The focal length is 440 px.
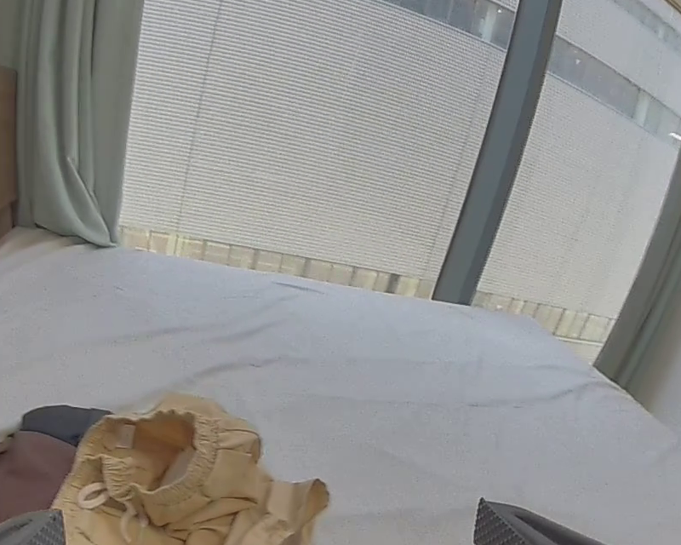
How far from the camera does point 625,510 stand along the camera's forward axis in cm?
71.4

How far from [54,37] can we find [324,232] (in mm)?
1069

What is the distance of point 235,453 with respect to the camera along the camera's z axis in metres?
0.424

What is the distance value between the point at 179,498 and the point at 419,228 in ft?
4.865

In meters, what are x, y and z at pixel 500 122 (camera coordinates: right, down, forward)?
(0.615, -0.564, 1.615)

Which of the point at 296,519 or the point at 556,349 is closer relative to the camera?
the point at 296,519

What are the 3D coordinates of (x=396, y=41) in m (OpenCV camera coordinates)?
(0.211, -0.795, 1.445)

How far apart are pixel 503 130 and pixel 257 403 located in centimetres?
138.2

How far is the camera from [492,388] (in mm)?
1068

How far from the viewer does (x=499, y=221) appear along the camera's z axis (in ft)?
5.444

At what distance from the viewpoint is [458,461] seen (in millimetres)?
740

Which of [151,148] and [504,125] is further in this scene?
[504,125]

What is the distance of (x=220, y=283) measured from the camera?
1.183m

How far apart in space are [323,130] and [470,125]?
58.8 centimetres

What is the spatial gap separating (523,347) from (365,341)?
64.7 cm

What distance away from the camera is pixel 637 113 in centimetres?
175.6

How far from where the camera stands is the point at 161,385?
67.2 centimetres

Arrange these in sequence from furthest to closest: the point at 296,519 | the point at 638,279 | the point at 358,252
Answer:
the point at 638,279, the point at 358,252, the point at 296,519

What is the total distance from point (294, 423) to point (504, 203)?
126.9 centimetres

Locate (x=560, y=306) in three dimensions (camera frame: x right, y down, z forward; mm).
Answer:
(1013, 148, 1955)

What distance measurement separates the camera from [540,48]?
4.845 ft

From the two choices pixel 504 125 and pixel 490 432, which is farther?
pixel 504 125

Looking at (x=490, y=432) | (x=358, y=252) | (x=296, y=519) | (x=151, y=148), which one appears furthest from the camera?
(x=358, y=252)
